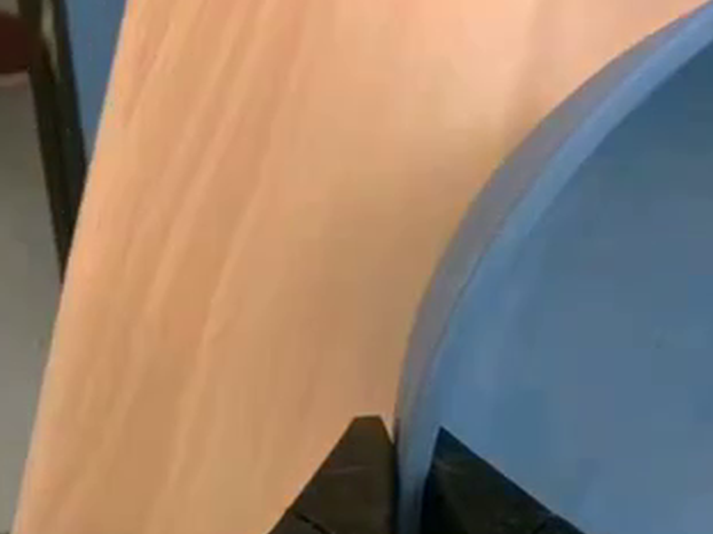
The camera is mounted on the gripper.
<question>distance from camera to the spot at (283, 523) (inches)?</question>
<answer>Approximately 2.7 inches.</answer>
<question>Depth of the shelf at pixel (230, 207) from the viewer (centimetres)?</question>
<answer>Approximately 17.4 centimetres.</answer>
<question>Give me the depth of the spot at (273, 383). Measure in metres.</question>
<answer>Approximately 0.178 metres.</answer>
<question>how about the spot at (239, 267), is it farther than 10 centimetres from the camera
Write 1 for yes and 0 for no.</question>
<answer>1</answer>
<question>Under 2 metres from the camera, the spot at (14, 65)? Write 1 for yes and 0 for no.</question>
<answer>1</answer>
